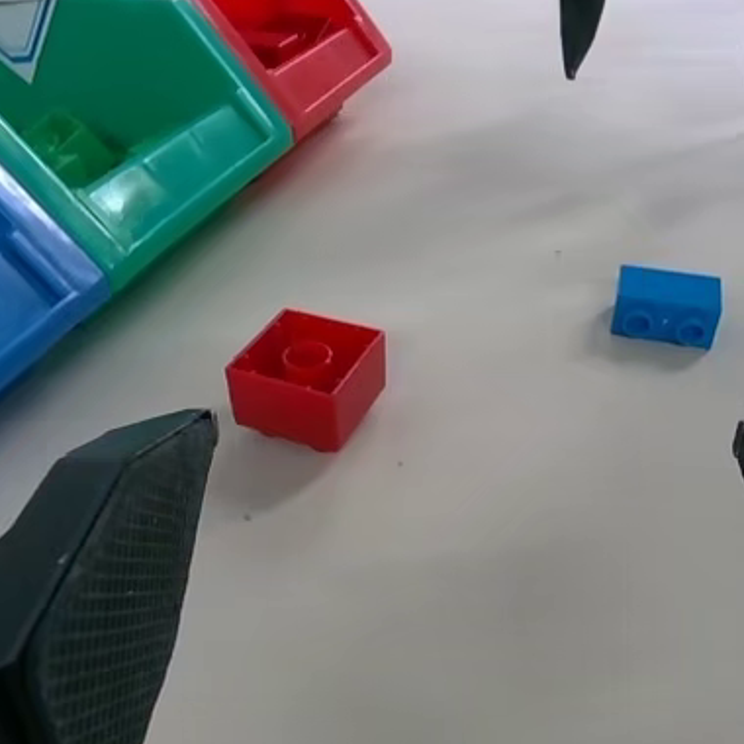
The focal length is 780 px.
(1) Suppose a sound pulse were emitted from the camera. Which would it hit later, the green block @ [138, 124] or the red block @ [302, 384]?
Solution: the green block
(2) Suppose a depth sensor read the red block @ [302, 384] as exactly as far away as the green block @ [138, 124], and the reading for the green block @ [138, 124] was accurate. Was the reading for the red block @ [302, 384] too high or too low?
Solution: too high
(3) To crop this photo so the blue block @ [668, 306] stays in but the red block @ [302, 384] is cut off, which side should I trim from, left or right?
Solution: left
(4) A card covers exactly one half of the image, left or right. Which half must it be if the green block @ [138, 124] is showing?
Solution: right
